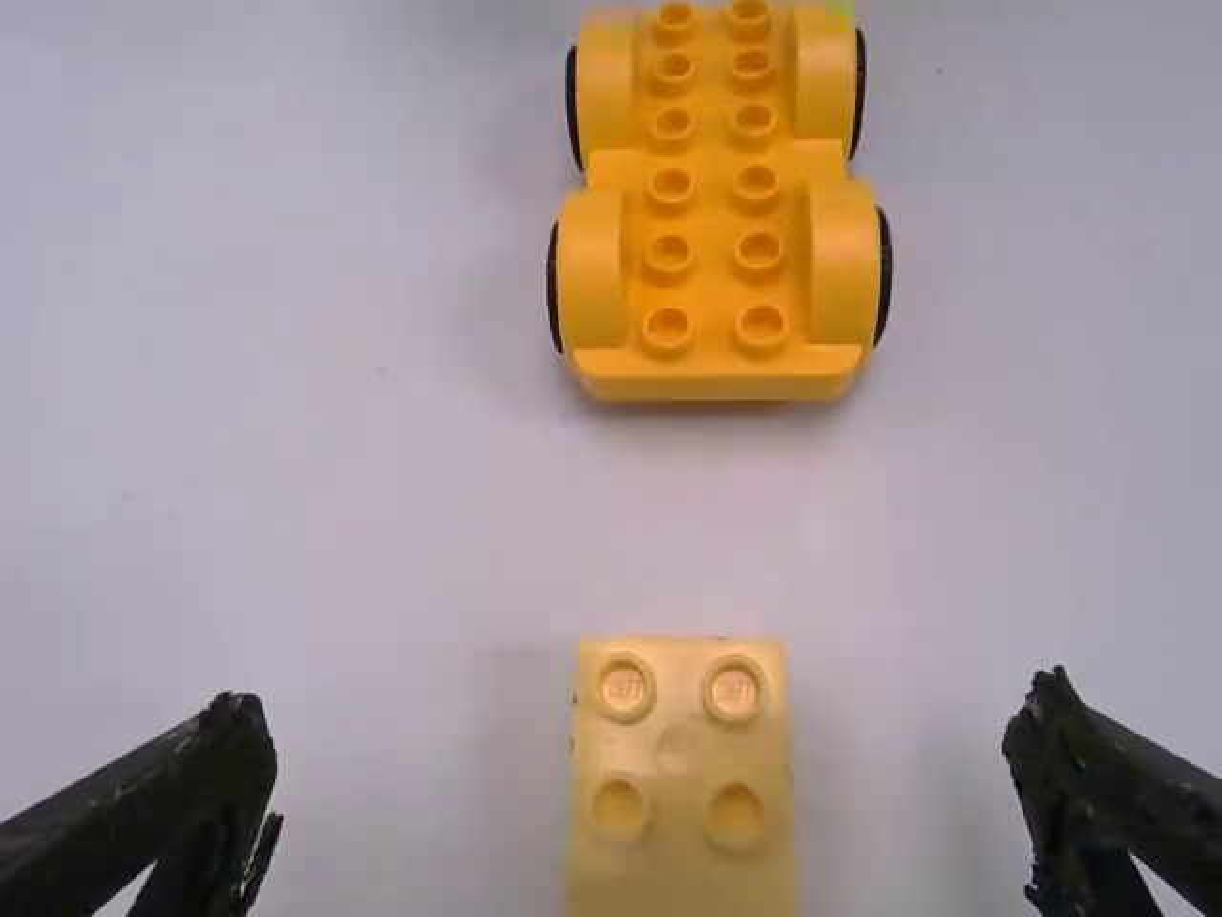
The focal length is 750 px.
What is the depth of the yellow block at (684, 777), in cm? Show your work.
Real size ≈ 3.0 cm
Endpoints: (573, 777), (789, 777)
Size in the image = 789 - 573 = 216 px
Depth = focal length · real size / size in the image = 750 · 3.0 / 216 = 10.4 cm
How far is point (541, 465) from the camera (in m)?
0.148
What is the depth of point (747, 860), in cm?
10.0
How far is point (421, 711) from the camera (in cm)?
13.2
